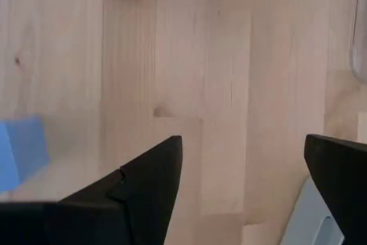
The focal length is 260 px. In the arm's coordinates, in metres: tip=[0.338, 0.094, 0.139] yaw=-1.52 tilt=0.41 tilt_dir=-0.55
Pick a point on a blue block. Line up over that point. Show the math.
Blue block: pixel (2, 156)
Where the gripper would land: (196, 119)
Error right in the picture ≈ -0.137 m
Error up in the picture ≈ -0.018 m
Picture right, in the arm's axes = (cos(yaw), sin(yaw)) = (cos(-1.52), sin(-1.52)) = (0.051, -0.999)
Picture up, in the arm's axes = (-sin(yaw), cos(yaw)) = (0.999, 0.051)
Move = error right · picture right + error up · picture up = -0.137 · (0.051, -0.999) + (-0.018) · (0.999, 0.051) = (-0.025, 0.136) m
Target = tip + move = (0.338, 0.094) + (-0.025, 0.136) = (0.313, 0.230) m
Distance to move = √((-0.025)² + 0.136²) = 0.138 m
Lined up before moving (within 0.02 m)? 0.138 ≥ 0.02, so no
